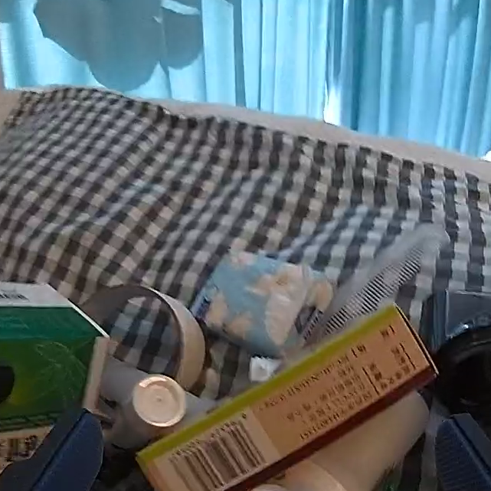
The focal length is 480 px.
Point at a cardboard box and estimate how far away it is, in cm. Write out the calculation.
Pixel: (374, 364)
Opposite edges: (267, 381), (310, 453)
Size in the image = √((310 − 267)² + (453 − 381)²) = 84 px
Real size ≈ 2.9 cm
Depth = focal length × real size / size in the image = 480 × 2.9 / 84 = 16.6 cm
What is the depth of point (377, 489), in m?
0.17
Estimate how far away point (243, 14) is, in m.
1.26
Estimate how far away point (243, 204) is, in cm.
35.4
